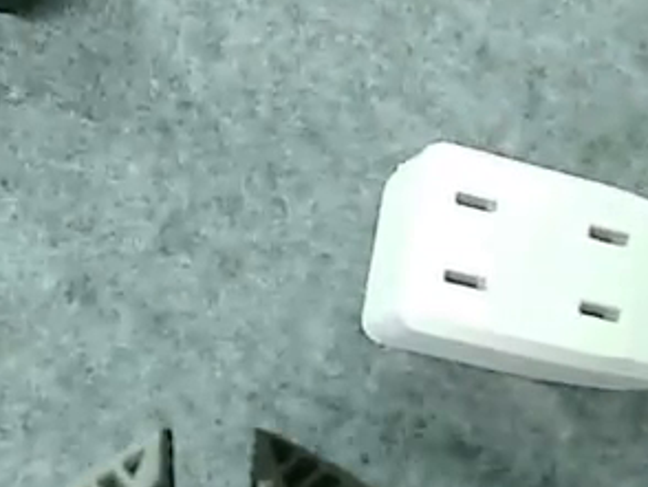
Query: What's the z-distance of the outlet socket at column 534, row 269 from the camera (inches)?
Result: 5.9
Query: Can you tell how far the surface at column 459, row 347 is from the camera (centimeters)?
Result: 15.2
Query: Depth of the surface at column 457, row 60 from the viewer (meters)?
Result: 0.182
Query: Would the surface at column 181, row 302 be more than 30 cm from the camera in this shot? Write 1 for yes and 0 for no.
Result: 0
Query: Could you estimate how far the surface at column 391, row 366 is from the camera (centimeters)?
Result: 16.6
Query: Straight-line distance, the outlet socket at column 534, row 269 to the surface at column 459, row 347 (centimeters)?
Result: 1.6
